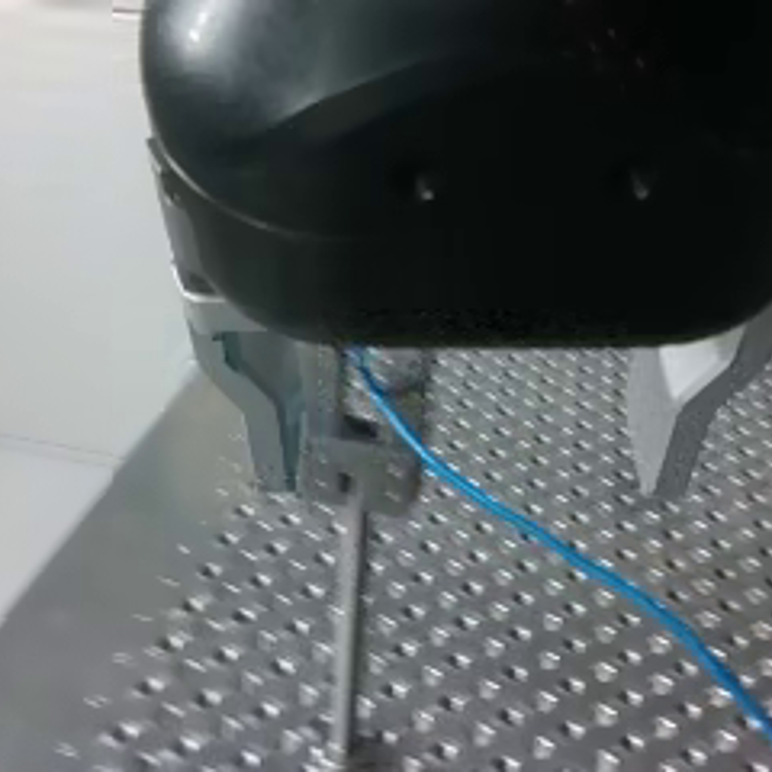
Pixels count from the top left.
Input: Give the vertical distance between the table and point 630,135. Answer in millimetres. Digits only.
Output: 238
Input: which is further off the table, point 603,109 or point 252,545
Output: point 603,109
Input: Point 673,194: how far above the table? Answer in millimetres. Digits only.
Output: 233
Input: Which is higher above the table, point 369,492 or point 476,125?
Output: point 476,125
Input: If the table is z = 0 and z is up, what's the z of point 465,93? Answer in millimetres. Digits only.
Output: 241
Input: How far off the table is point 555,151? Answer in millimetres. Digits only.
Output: 236
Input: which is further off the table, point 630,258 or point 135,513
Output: point 630,258
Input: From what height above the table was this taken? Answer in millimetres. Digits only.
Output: 258
